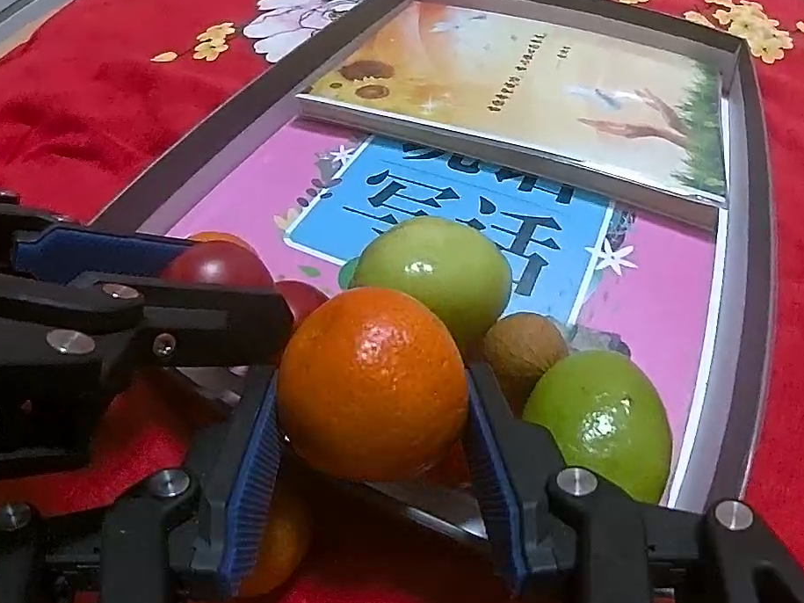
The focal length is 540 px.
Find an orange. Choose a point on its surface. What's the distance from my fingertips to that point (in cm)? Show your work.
Where the fingertips would meet: pixel (380, 388), depth ≈ 12.9 cm
Orange: pixel (373, 392), depth ≈ 9.7 cm
Forward = object depth - fingertip depth = 9.7 - 12.9 = -3.2 cm
Right of the fingertips ≈ -0.1 cm
Down from the fingertips ≈ -0.8 cm
Distance = √(forward² + right² + down²) = √((-3.2)² + (-0.1)² + (-0.8)²) = 3.3 cm
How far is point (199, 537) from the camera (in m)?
0.067
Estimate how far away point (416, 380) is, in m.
0.099
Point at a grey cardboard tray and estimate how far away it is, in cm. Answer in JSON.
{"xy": [730, 395], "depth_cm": 13.3}
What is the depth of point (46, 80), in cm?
34.2
